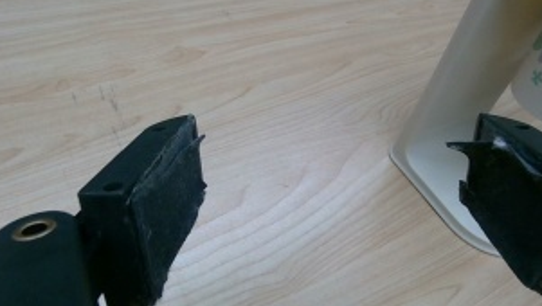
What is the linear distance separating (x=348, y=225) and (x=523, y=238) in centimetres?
20.4

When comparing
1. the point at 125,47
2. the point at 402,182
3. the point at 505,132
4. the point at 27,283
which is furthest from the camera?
the point at 125,47

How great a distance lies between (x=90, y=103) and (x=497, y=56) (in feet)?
1.011

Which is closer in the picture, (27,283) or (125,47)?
(27,283)

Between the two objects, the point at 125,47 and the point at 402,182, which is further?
the point at 125,47

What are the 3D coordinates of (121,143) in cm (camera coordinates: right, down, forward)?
(-11.2, -0.8, 30.7)

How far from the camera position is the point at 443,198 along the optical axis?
28.8 centimetres

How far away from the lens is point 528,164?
0.251ft

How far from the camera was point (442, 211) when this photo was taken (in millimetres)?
286

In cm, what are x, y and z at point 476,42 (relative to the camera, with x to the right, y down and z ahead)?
(12.4, -6.7, 22.3)

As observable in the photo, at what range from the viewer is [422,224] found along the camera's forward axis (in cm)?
28.5

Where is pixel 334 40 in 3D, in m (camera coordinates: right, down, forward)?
(0.069, -0.123, 0.420)

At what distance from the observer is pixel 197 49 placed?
38.7cm

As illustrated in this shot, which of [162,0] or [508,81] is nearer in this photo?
[508,81]

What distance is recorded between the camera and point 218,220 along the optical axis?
0.274 metres

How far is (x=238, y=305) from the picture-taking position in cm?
24.0

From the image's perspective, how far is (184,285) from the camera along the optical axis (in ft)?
0.803

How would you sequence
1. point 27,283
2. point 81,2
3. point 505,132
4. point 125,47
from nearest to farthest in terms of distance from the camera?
1. point 27,283
2. point 505,132
3. point 125,47
4. point 81,2

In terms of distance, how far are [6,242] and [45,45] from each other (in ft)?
1.160

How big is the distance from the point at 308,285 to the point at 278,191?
0.073 meters

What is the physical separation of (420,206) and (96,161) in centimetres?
24.4

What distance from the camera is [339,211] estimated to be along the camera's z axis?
286 millimetres

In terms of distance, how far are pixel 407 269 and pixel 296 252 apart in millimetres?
78
